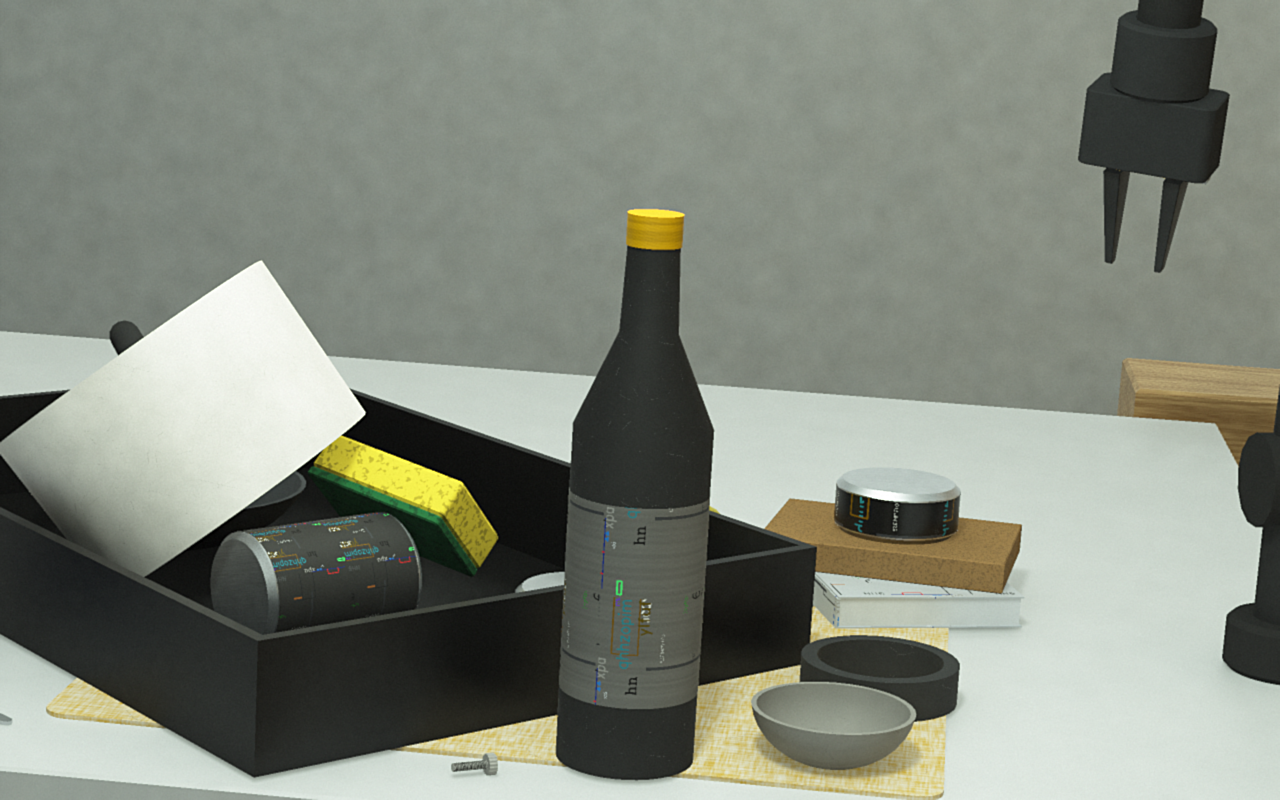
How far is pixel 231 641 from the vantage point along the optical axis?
1388mm

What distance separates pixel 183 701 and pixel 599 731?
22.9cm

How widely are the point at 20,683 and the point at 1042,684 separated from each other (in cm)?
61.7

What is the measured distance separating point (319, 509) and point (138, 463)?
0.391 meters

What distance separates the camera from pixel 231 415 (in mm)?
1553

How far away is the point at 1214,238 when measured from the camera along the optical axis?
16.328 feet

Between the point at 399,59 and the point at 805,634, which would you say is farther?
the point at 399,59

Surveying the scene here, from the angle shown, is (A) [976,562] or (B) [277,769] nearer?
(B) [277,769]

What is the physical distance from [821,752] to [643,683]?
0.106 m

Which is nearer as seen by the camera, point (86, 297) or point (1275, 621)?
point (1275, 621)

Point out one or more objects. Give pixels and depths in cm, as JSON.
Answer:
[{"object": "bolt", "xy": [483, 764], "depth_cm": 141.0}, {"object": "can", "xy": [316, 573], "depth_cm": 156.5}]

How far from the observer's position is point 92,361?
8.010 feet

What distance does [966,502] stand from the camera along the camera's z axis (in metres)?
2.090

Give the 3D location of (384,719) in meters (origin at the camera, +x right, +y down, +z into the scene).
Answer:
(-0.139, 0.174, 1.430)

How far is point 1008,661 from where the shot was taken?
1.673 metres

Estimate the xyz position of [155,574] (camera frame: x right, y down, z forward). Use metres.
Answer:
(-0.320, 0.115, 1.737)

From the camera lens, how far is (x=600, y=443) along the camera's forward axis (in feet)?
4.531

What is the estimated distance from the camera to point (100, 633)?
1.500 metres
